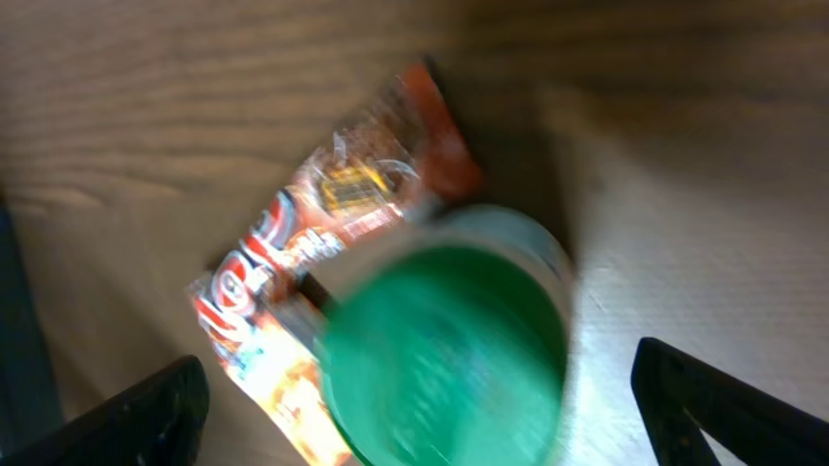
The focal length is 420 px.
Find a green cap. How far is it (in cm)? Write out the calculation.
Position in the image: (444, 355)
Endpoints: (323, 355), (565, 355)
Apparent size = 565 - 323 = 242 px
Physical size ≈ 6.2 cm
Distance from the camera = focal length * physical size / apparent size = 420 * 6.2 / 242 = 10.8 cm
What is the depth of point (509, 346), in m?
0.094
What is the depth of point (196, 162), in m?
0.229
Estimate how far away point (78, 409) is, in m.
0.332
